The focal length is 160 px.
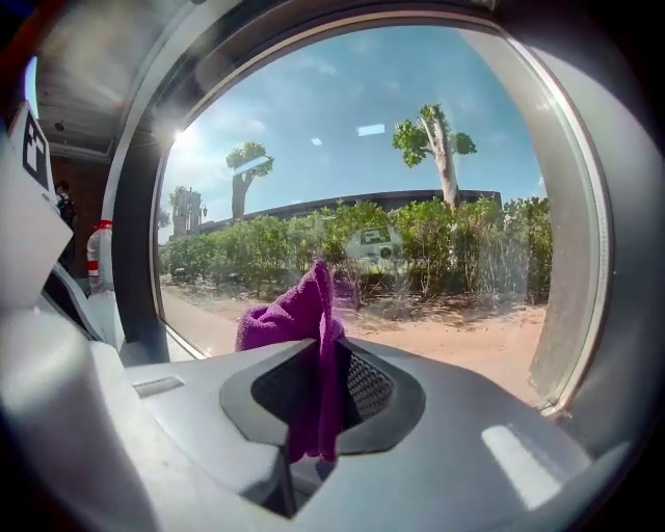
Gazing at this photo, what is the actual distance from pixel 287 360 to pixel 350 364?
0.037 metres

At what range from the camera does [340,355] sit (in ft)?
0.305

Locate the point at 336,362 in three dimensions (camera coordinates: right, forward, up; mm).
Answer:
(4, 95, -67)

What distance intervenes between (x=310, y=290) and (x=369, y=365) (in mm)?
57

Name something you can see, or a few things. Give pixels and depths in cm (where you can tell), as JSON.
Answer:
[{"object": "purple cloth", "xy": [296, 312], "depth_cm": 10.5}, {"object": "glass", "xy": [416, 207]}]

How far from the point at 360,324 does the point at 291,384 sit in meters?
0.761

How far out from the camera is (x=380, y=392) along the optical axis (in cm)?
6.0

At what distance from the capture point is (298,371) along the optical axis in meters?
0.078

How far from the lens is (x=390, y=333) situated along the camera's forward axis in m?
0.649

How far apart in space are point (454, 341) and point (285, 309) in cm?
70.2

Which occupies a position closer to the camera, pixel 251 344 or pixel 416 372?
pixel 416 372

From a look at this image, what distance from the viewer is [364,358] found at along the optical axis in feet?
0.244

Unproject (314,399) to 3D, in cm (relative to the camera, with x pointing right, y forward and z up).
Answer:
(-1.1, 8.7, -9.4)

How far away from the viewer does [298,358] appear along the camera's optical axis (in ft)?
0.260

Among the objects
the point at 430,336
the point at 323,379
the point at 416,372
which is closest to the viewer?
the point at 416,372

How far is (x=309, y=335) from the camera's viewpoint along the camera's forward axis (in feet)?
0.333

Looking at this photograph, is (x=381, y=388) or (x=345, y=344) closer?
(x=381, y=388)

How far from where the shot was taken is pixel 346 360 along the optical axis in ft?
0.285
